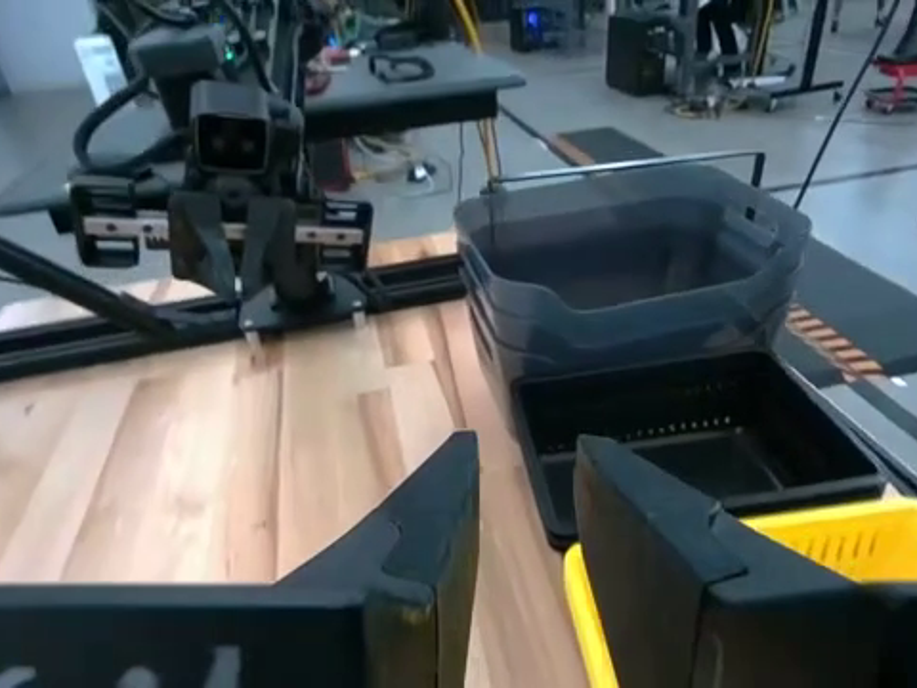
sideways move needed to align with the yellow baskets at <843, 545>?
1. right 146 millimeters
2. left 146 millimeters
1
Tell me whether the jaws would still fall short of the yellow baskets at <843, 545> once pushed 300 millimeters along their axis.
1. No
2. Yes
1
Measure how far the yellow baskets at <843, 545> sits above or below the gripper's centerline in the wrist view.
1. down 116 millimeters
2. up 116 millimeters
1
